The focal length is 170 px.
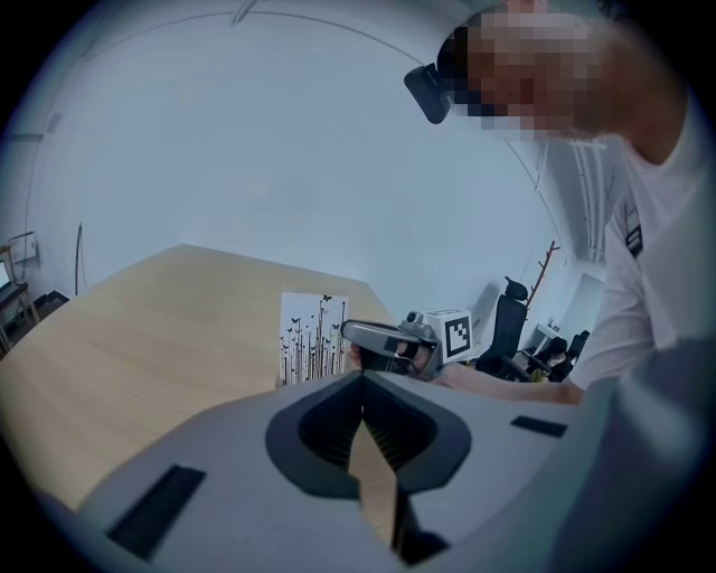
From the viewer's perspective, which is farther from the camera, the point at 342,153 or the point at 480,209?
the point at 480,209

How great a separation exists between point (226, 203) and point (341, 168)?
0.547 metres

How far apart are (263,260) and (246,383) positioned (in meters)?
0.636

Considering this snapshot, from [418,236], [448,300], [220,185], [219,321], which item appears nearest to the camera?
[219,321]

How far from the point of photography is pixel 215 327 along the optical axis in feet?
0.993

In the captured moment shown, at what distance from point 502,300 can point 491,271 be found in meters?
0.298

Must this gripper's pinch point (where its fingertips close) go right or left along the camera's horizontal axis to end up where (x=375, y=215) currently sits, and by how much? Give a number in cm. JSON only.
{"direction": "right", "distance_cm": 8.4}

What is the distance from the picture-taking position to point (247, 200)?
0.629 m

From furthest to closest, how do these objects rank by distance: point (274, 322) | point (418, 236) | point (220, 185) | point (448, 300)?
point (448, 300)
point (418, 236)
point (220, 185)
point (274, 322)

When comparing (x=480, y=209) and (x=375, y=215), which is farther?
(x=480, y=209)

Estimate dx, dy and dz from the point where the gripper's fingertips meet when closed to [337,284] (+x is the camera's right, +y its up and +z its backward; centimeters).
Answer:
(-10.0, 6.1, -67.3)

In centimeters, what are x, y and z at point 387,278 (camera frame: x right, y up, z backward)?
(18.0, 4.9, -97.8)

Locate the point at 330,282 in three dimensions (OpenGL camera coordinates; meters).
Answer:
(-0.123, 0.018, -0.777)

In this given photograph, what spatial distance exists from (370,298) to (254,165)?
0.798 meters

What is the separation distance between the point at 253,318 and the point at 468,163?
4.384ft

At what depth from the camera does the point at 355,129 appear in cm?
61.1

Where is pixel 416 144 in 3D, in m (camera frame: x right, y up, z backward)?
(0.310, 0.736, -0.699)

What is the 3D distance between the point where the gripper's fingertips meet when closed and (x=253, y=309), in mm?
415

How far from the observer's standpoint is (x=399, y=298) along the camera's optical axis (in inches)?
41.76

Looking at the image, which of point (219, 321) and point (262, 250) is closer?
point (219, 321)

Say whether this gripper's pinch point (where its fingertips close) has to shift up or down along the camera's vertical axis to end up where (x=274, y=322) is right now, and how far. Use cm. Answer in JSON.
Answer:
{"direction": "down", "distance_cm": 3.9}

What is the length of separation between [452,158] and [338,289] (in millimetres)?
993

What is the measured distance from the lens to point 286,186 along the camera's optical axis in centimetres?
65.3

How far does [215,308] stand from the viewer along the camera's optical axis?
351 mm

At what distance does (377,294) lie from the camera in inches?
39.58

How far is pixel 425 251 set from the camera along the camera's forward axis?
38.30 inches

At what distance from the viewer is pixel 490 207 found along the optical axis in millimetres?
971
